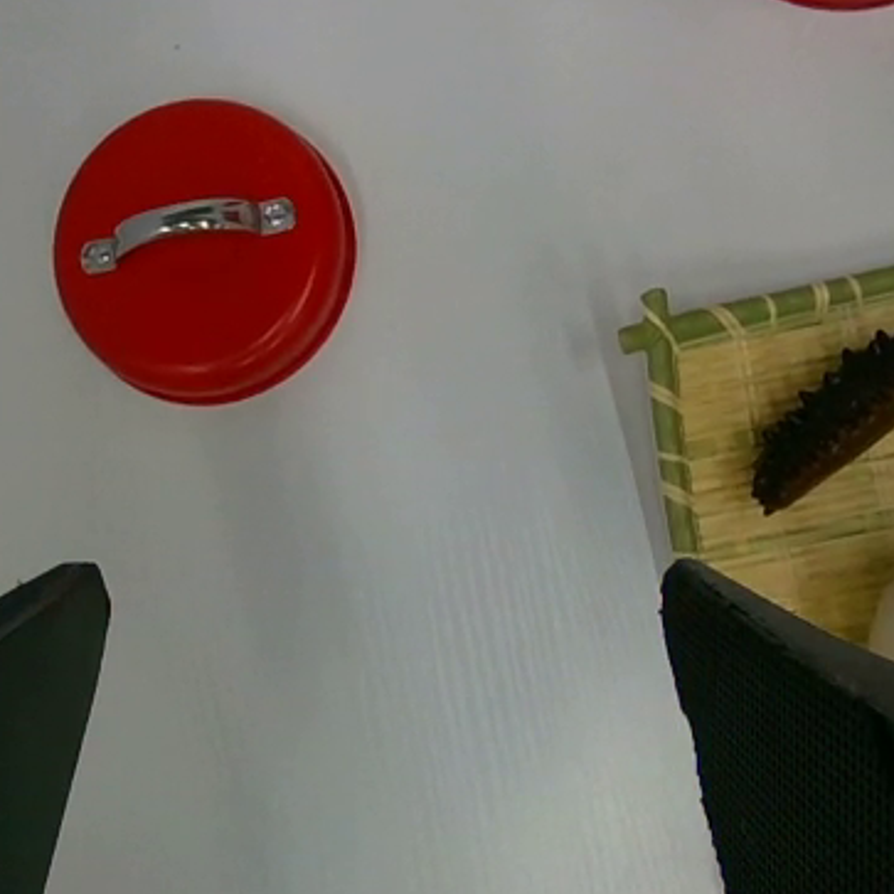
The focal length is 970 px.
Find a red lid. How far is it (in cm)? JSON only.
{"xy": [217, 289], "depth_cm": 32.9}
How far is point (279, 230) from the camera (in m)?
0.327
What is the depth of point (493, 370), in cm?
33.6
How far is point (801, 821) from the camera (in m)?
0.100
